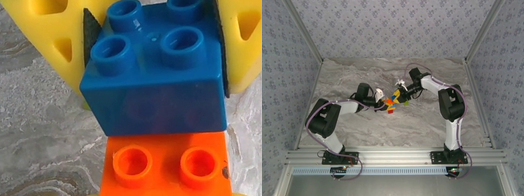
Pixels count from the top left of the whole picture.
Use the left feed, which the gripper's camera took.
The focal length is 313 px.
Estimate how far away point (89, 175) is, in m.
0.184
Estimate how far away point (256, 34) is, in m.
0.067
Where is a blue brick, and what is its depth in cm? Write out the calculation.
Position in the image: (156, 76)
Opposite edges: (85, 66), (223, 59)
Size in the image = √((223 - 85)² + (66 - 59)²) = 138 px
True size ≈ 3.1 cm
Depth = focal length × true size / size in the image = 313 × 3.1 / 138 = 7.0 cm
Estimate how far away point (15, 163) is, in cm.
18.1
